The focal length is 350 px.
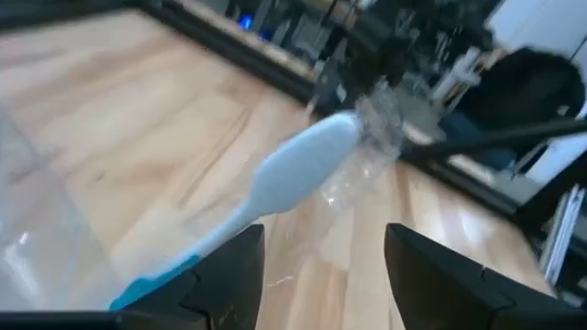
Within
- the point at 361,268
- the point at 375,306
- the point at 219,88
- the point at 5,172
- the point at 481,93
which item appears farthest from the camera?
the point at 481,93

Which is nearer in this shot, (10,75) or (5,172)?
(5,172)

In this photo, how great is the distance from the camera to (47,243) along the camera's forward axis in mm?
214

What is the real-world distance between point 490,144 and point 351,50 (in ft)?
0.83

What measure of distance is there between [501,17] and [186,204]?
4.72 m

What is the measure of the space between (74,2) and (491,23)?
4600 millimetres

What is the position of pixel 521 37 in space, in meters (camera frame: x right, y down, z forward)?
(2.548, -1.424, 3.938)

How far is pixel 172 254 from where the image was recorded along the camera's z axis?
0.818 ft

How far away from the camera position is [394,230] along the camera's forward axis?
10.0cm

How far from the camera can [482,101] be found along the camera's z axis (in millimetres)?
2345

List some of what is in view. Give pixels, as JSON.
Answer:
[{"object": "toothbrush handle", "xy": [153, 285]}]

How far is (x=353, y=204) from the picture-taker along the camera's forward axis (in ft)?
1.34

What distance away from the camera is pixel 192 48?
20.80 inches

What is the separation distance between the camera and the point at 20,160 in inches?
9.82

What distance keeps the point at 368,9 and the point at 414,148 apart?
222mm

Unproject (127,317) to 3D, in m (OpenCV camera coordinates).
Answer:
(-0.017, 0.015, 0.035)

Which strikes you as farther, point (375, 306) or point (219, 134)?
point (219, 134)

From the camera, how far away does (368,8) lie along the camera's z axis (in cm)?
48.9
